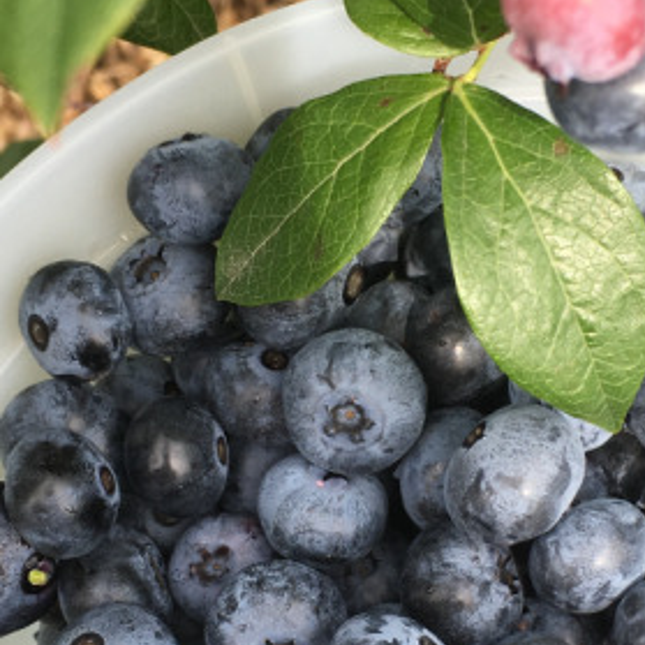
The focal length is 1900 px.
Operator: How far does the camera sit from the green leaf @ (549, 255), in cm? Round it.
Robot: Estimated at 20 cm.
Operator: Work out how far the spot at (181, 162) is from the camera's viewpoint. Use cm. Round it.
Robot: Somewhere near 23 cm.
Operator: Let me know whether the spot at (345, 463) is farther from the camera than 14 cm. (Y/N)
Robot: Y
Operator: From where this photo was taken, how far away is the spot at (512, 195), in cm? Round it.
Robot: The camera is 20 cm from the spot at (512, 195).
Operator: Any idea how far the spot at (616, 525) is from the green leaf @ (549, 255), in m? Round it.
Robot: About 0.04 m apart.
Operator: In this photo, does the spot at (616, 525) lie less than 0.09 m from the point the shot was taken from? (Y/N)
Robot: N
